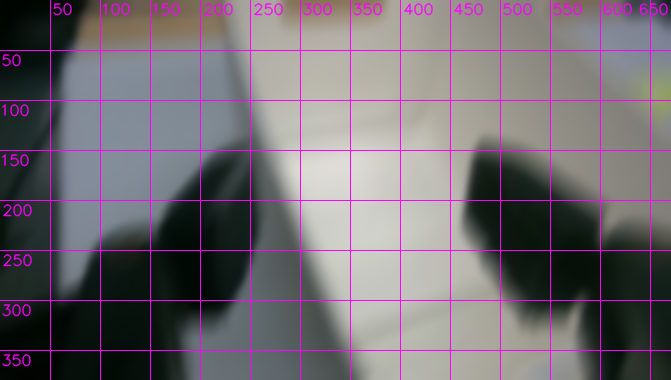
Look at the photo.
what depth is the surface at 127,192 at Depth: 10.6 inches.
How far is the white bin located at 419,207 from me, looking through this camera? It's 11.7 inches away.
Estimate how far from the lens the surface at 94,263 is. The depth is 2.7 inches.
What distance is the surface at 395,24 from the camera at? Maybe 11.5 inches.
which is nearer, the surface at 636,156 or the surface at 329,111 the surface at 636,156
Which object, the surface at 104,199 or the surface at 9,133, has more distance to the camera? The farther one is the surface at 9,133.
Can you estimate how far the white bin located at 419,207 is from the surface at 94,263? Somewhere around 10.1 inches.
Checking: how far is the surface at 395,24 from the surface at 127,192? Just about 9.5 inches.
